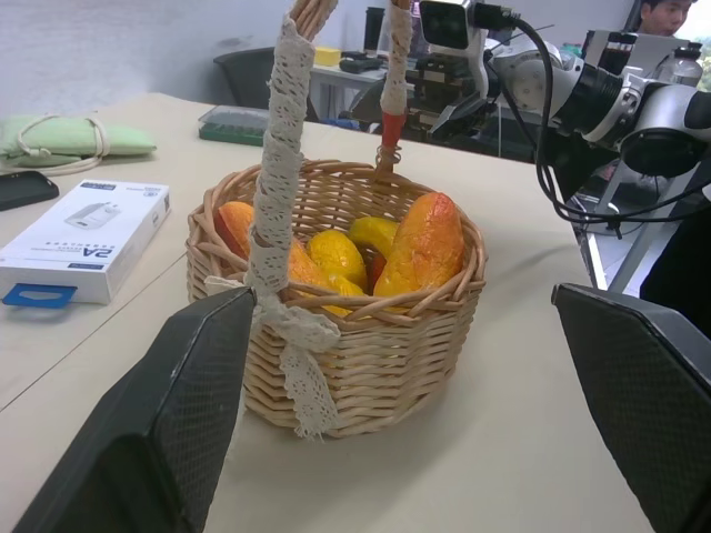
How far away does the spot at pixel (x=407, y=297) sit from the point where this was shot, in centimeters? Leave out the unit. 20.5
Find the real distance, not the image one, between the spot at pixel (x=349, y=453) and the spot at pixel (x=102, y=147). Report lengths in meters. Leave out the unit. 0.527
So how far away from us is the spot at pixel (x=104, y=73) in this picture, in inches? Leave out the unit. 29.6
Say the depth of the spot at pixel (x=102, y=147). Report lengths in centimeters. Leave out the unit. 56.8
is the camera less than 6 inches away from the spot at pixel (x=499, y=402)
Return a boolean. False
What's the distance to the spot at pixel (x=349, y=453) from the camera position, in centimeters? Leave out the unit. 24.6
